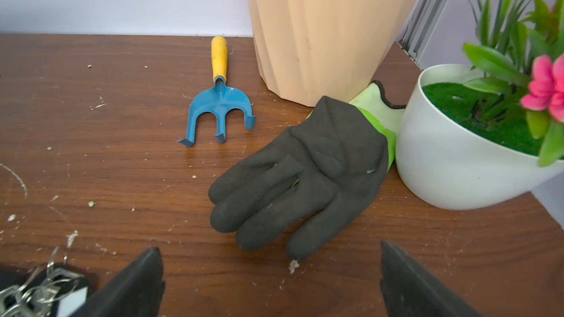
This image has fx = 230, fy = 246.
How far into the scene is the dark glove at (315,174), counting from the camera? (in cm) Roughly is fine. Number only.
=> 20
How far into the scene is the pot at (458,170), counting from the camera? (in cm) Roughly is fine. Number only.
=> 16
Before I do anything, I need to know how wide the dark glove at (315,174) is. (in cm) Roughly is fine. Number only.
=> 9
